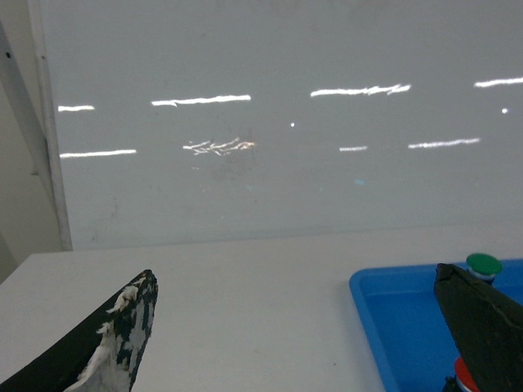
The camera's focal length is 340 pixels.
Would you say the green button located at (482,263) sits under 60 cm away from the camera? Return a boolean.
True
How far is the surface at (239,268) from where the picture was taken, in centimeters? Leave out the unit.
54.5
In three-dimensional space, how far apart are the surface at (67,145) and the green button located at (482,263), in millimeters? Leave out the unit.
667
